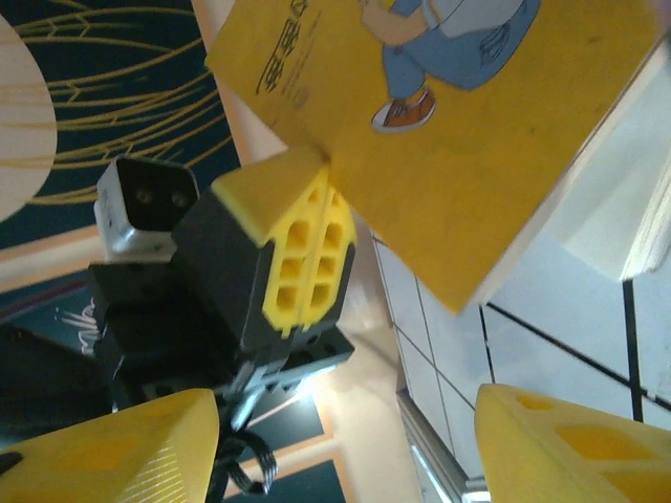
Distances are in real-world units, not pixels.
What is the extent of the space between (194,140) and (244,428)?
35.0cm

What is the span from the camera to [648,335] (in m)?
0.129

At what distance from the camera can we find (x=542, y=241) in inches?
6.55

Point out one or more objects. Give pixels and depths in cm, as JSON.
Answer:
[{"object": "booklet", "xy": [482, 136], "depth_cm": 9.9}]

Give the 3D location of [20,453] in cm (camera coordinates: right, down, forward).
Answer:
(-5.0, 3.1, 6.5)

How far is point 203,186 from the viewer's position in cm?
46.0

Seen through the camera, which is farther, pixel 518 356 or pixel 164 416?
pixel 518 356

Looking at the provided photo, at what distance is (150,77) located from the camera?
42.7cm

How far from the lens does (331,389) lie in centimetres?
54.6

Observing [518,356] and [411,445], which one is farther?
[411,445]

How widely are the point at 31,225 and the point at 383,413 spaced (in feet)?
1.577

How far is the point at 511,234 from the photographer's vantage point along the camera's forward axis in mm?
90

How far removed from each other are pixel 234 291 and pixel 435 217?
0.072 m

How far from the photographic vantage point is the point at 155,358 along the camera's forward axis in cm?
14.4

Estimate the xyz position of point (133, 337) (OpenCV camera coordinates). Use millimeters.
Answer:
(-70, 28, 143)

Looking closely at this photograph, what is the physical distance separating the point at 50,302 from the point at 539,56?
52.1cm

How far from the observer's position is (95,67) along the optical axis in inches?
16.36

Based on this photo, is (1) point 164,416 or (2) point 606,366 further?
(2) point 606,366
